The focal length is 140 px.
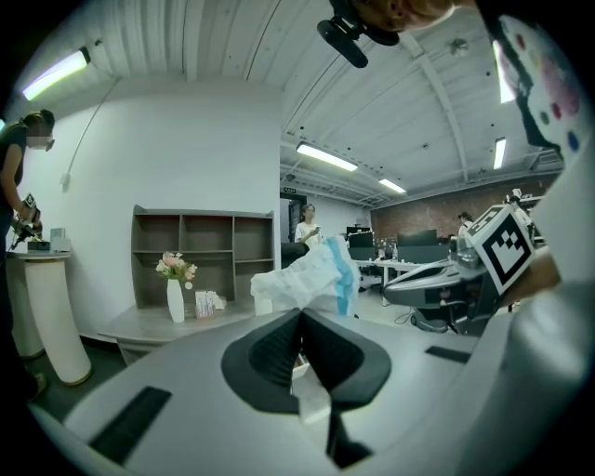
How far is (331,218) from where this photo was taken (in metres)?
4.442

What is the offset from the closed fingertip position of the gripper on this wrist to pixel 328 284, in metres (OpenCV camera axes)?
(0.019, -0.014, 0.006)

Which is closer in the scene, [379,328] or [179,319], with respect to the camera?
[379,328]

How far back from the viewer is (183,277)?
53.5cm

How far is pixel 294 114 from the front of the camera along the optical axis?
159.7 centimetres

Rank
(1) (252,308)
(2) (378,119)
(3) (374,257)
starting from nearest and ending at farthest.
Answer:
1. (1) (252,308)
2. (2) (378,119)
3. (3) (374,257)

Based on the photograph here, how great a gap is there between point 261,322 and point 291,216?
4373 mm

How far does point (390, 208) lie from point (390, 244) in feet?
10.664

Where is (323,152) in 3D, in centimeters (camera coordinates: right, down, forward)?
(38.9, -127.0, 182.7)

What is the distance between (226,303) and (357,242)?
8.348ft

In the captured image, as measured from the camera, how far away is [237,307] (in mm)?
739

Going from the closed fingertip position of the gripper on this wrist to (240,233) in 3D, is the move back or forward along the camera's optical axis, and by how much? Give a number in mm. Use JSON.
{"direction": "forward", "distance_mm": 807}

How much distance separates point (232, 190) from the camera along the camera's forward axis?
0.907m

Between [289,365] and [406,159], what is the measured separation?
12.323 ft

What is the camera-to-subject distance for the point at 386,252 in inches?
86.87

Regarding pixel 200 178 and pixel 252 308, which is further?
pixel 200 178

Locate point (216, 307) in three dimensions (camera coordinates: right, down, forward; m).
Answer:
(-0.455, 0.385, 0.676)

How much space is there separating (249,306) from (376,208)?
18.592ft

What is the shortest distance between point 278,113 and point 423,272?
5.447ft

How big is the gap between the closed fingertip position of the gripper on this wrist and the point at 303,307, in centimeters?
0.5

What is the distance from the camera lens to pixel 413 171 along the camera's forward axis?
2.747m

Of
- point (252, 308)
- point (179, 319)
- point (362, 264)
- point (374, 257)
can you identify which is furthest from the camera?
point (362, 264)

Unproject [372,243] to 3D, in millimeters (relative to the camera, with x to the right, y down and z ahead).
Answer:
(1350, 75, 2339)

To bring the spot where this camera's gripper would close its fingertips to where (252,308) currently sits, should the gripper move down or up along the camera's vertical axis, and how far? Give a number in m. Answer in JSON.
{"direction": "down", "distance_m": 0.347}

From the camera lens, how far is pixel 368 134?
1.870 m

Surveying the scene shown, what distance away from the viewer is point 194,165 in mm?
786

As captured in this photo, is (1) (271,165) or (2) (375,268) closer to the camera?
(1) (271,165)
